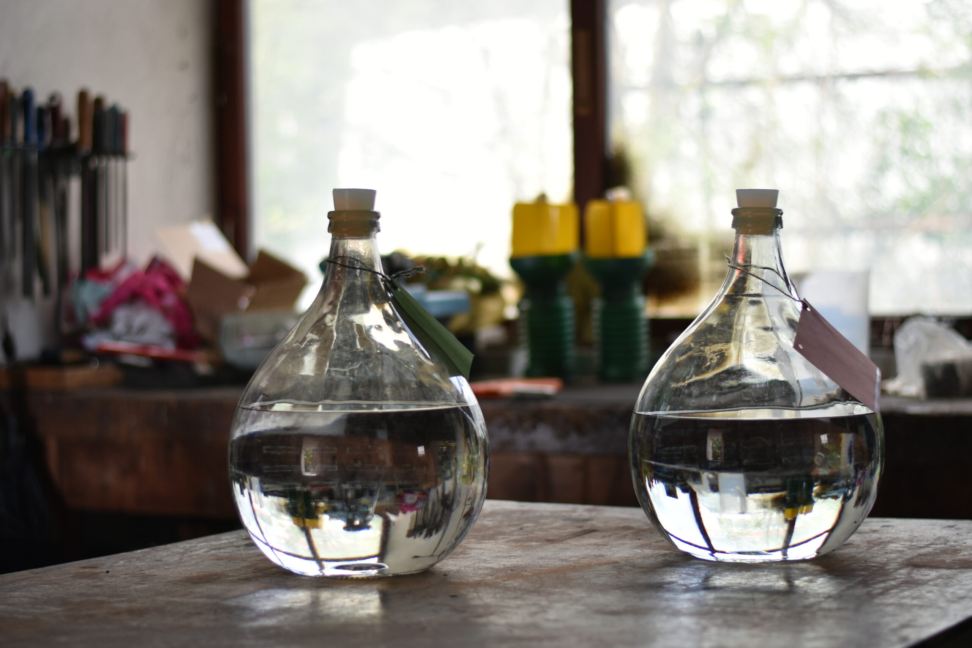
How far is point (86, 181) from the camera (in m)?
4.286
